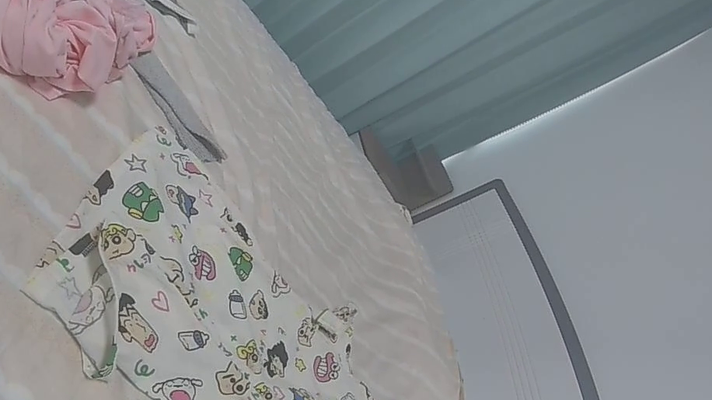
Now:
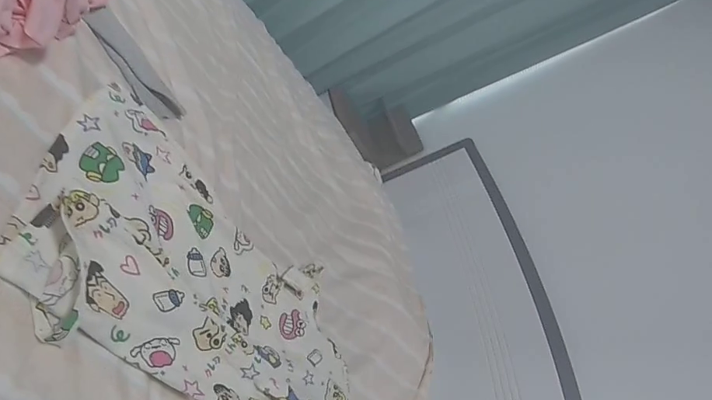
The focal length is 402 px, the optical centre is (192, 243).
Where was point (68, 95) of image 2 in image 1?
[116, 137]
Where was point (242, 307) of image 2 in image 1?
[279, 349]
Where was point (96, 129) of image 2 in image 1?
[142, 170]
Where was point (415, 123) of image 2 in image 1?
[445, 163]
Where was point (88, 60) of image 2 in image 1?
[134, 103]
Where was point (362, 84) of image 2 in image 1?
[392, 125]
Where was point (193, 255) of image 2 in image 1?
[235, 297]
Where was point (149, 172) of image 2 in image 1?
[193, 213]
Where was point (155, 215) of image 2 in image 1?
[197, 256]
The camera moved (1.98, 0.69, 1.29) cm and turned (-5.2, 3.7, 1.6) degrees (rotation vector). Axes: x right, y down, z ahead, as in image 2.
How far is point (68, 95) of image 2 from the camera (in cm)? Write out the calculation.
Match in image 1: (116, 137)
Lens distortion: too large to triangulate
Depth: about 44.2 cm
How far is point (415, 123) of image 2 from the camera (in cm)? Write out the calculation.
Match in image 1: (445, 163)
Lens distortion: too large to triangulate
Depth: about 177.9 cm
